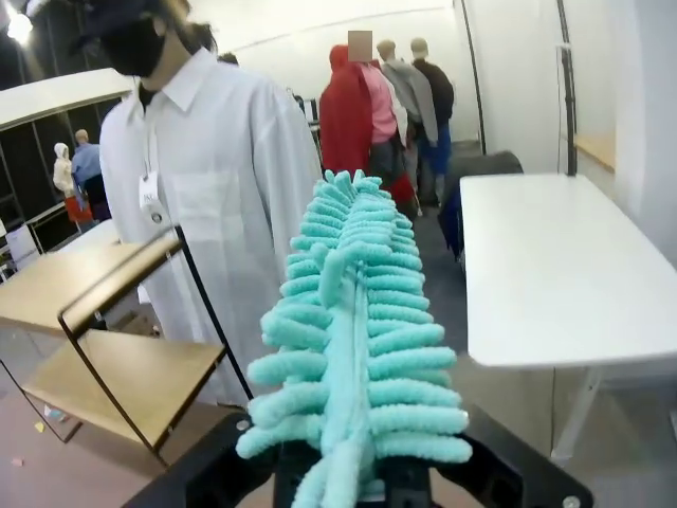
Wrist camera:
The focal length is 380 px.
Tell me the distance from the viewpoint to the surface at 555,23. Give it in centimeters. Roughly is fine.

About 263 cm

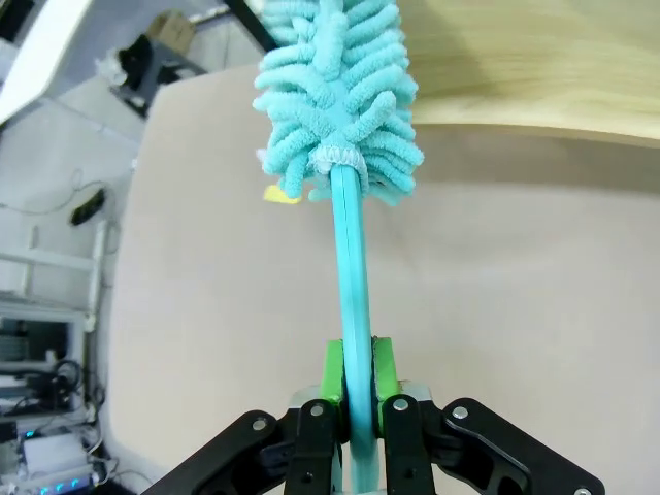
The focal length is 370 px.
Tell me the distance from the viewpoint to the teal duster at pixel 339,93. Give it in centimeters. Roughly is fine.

About 13 cm

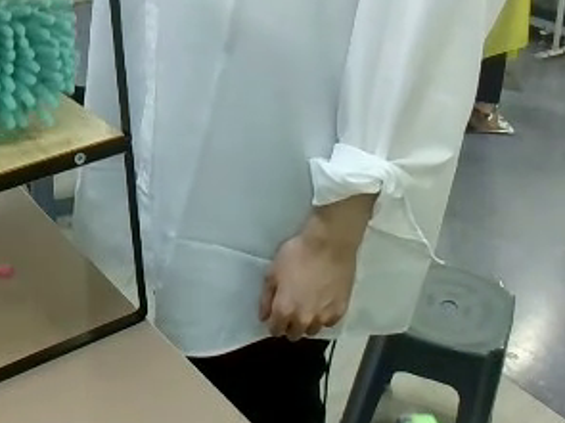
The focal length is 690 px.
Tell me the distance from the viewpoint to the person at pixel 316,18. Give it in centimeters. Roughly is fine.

About 58 cm

